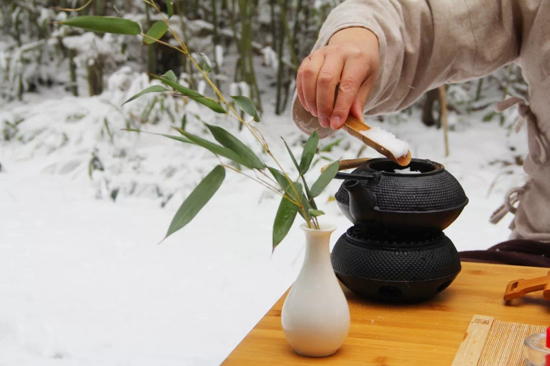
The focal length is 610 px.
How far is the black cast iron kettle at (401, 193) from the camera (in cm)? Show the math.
Endpoints: (334, 196), (468, 199)
True span ≈ 16.1 cm
Apparent span = √((468 - 334)² + (199 - 196)²) = 134 px
Depth = focal length · true span / apparent span = 610 · 16.1 / 134 = 73.3 cm
